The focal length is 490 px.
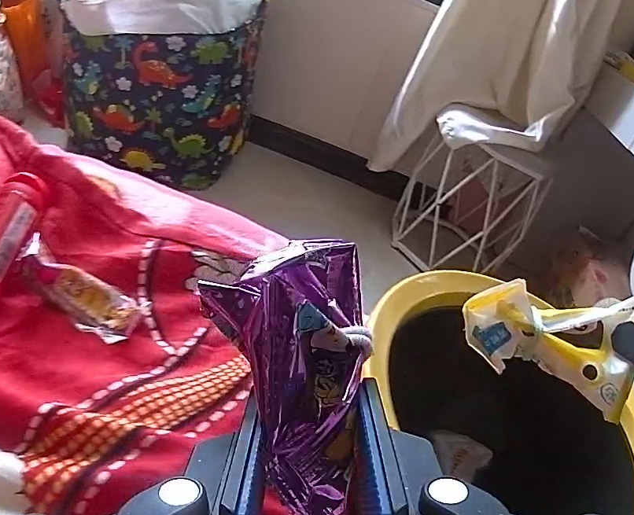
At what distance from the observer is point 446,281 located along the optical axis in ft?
1.185

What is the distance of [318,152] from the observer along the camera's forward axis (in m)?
1.540

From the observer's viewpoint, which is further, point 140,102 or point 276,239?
point 140,102

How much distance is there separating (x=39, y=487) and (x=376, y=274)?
1.137 metres

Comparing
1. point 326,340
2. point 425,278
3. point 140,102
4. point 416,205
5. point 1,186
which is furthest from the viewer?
point 416,205

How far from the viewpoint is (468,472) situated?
40.6 centimetres

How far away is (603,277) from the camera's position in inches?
40.11

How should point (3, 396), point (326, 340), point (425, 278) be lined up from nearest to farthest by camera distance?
1. point (326, 340)
2. point (3, 396)
3. point (425, 278)

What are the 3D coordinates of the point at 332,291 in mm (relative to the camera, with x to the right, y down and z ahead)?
(4, 8, 111)

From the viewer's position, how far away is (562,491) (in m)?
0.353

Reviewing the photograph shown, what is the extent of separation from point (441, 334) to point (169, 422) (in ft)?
0.755

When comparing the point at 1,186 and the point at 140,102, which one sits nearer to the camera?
the point at 1,186

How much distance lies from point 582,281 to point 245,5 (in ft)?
3.446

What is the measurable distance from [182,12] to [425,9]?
2.244 feet

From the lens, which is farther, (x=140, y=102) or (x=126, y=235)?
(x=140, y=102)

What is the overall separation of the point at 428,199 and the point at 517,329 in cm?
117.1

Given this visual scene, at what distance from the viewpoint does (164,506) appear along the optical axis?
2.74 inches

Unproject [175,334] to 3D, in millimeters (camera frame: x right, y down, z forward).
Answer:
(-80, 43, 263)

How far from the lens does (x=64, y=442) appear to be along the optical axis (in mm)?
179

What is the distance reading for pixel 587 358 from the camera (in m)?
0.222

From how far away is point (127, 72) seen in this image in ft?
3.316

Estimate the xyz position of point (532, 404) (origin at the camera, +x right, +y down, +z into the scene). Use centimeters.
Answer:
(19.8, 13.2, 39.7)

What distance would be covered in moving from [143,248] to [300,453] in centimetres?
21.8
